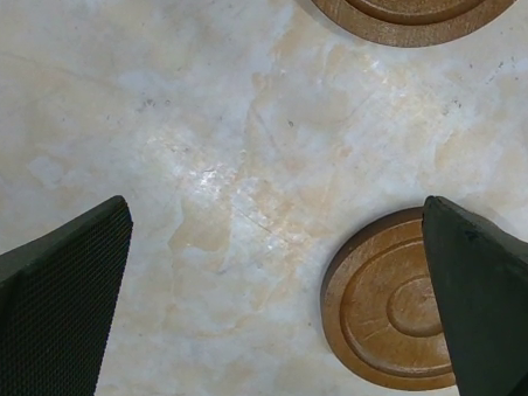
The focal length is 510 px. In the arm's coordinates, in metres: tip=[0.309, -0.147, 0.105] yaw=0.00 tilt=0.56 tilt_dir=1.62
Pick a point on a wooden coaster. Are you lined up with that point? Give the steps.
Wooden coaster: at (382, 328)
Where the gripper would land: (281, 126)
Gap right in the picture ≈ 0.055 m
Gap up in the picture ≈ -0.110 m
Picture right, in the arm's axes = (cos(yaw), sin(yaw)) = (cos(0.00), sin(0.00)) = (1.000, 0.000)
Picture up, in the arm's axes = (-sin(yaw), cos(yaw)) = (0.000, 1.000)
Move = gap right · picture right + gap up · picture up = 0.055 · (1.000, 0.000) + (-0.110) · (0.000, 1.000) = (0.055, -0.110) m
Target = tip + move = (0.309, -0.147) + (0.055, -0.110) = (0.364, -0.257) m
Distance to move = √(0.055² + (-0.110)²) = 0.123 m
Lined up (within 0.02 m)? 0.123 ≥ 0.02, so no
